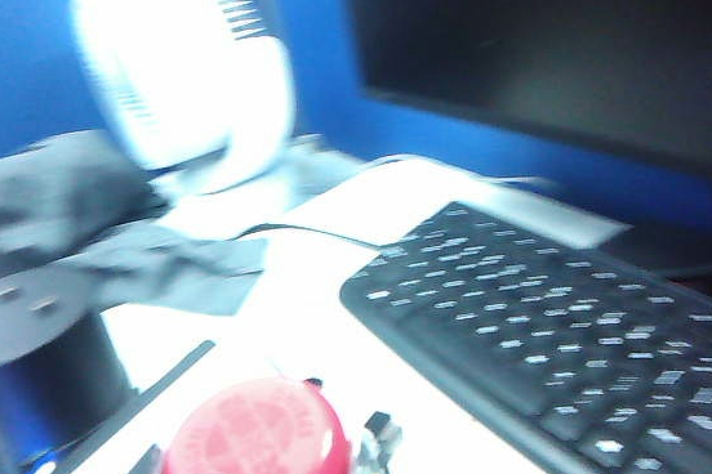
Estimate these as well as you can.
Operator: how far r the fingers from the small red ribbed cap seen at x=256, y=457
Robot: 0.4 centimeters.
